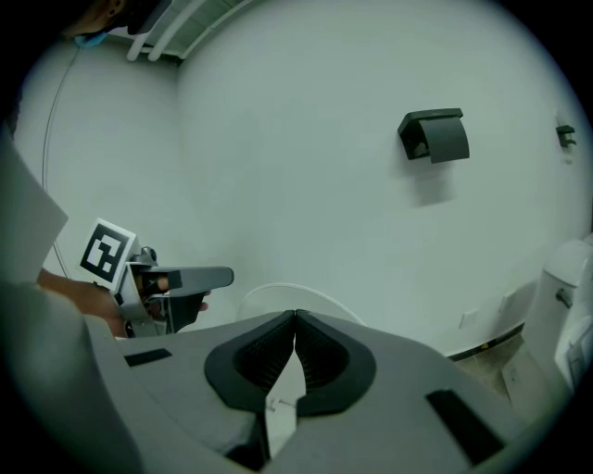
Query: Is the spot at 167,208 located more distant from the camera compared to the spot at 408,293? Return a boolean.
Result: True
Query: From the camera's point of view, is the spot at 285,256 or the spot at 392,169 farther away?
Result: The spot at 285,256
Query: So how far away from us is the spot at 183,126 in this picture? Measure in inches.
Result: 23.9 inches
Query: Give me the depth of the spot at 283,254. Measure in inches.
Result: 21.7 inches
